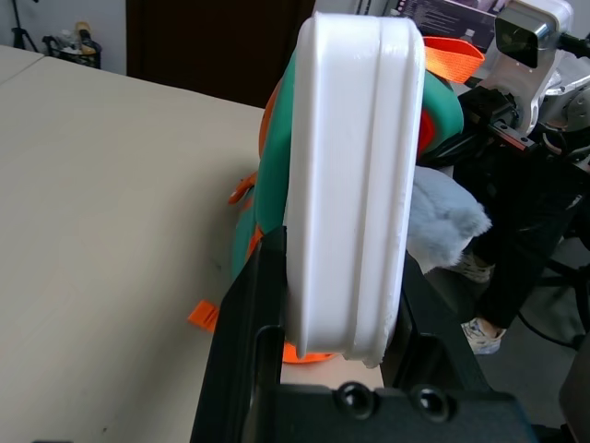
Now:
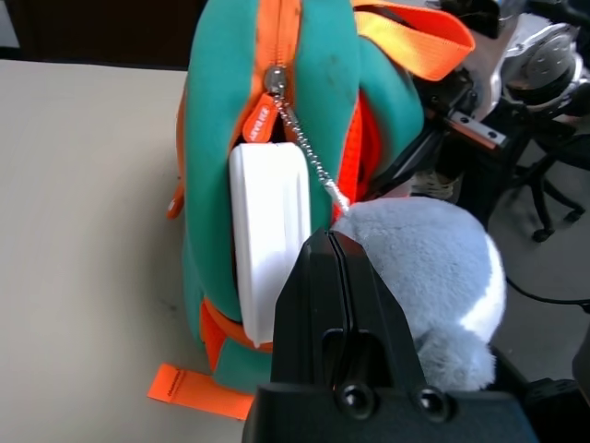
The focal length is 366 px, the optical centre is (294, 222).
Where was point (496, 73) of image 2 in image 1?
[535, 100]
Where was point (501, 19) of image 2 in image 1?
[539, 49]
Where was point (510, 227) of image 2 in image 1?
[548, 326]
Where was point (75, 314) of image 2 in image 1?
[141, 247]
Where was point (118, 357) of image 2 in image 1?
[168, 287]
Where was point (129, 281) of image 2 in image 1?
[189, 236]
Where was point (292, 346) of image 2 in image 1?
on the gripper
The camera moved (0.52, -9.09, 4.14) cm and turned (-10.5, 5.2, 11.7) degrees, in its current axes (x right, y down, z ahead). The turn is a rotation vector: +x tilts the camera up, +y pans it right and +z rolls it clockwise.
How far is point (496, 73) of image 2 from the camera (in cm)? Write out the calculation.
Match in image 1: (535, 100)
Lens distortion: small
Without the rotation = (535, 100) rotated by (10.5, -5.2, -11.7) degrees = (473, -18)
Disparity in y = -18 - 73 = -91 px
Pixels from centre = -18 - 222 = -240 px
Depth = (focal length · move down - pixels from centre · move ahead) / disparity = (366 · (-9.09) - (-240) · 4.14) / (-91) = (-3326.94 - (-993.6)) / (-91) = -2333.34 / (-91) = 25.6 cm
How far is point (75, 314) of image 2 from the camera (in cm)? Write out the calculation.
Match in image 1: (141, 247)
Lens distortion: small
Without the rotation = (141, 247) rotated by (10.5, -5.2, -11.7) degrees = (103, 215)
Disparity in y = 215 - 314 = -99 px
Pixels from centre = 215 - 222 = -7 px
Depth = (focal length · move down - pixels from centre · move ahead) / disparity = (366 · (-9.09) - (-7) · 4.14) / (-99) = (-3326.94 - (-28.98)) / (-99) = -3297.96 / (-99) = 33.3 cm
